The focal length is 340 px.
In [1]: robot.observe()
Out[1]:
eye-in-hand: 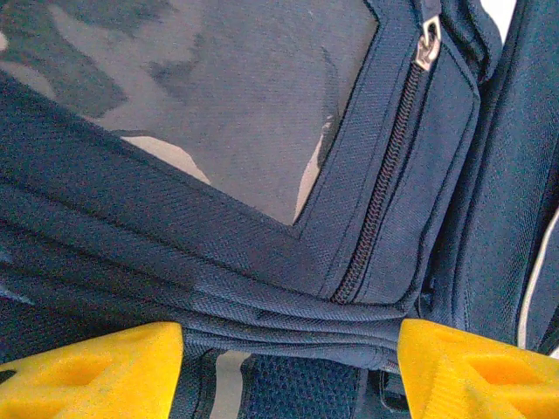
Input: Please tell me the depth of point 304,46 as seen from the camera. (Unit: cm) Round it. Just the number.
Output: 11
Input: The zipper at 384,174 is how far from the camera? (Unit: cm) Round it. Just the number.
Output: 13
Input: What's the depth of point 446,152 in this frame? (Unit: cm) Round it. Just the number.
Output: 15
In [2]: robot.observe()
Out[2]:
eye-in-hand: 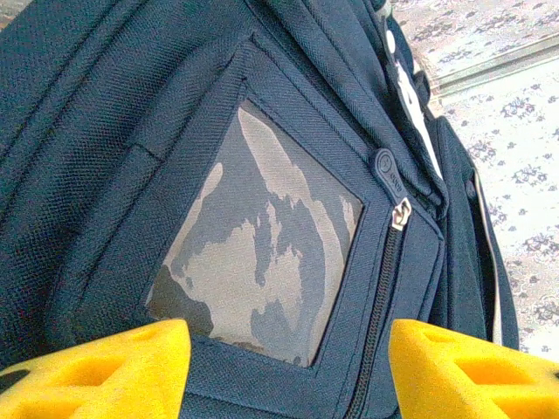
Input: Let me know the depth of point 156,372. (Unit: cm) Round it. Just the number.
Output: 7
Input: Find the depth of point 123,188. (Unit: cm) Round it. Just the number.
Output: 9
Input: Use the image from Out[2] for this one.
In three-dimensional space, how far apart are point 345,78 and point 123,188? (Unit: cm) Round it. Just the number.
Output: 12
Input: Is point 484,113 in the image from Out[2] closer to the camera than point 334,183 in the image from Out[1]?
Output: no
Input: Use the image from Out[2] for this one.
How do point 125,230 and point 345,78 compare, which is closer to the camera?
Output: point 125,230
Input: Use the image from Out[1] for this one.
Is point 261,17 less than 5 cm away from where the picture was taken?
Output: no
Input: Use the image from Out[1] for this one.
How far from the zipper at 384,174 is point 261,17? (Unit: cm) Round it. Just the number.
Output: 7
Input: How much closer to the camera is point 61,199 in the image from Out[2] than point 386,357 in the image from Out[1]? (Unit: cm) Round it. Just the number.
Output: 5
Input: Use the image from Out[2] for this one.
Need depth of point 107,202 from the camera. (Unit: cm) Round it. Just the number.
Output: 9
